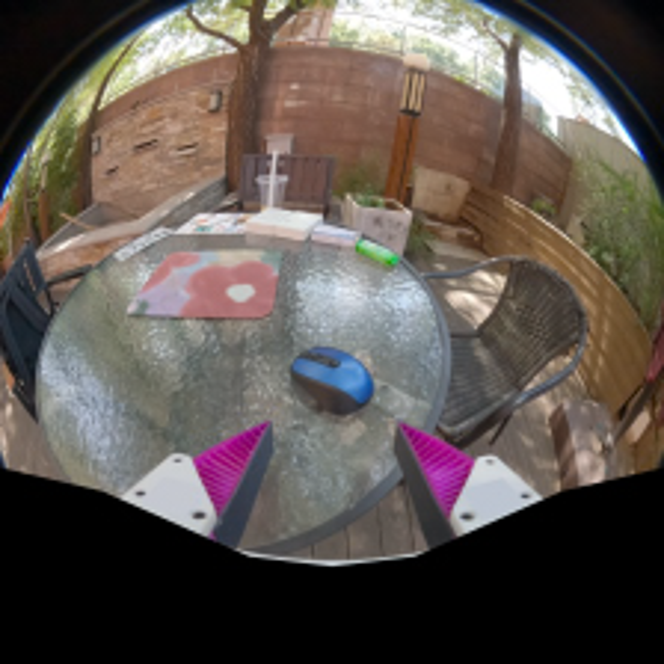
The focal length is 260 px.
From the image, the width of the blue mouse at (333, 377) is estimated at 58 millimetres.
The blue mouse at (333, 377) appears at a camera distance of 255 millimetres.
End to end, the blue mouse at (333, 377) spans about 87 millimetres.
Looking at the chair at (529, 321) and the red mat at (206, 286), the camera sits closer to the red mat.
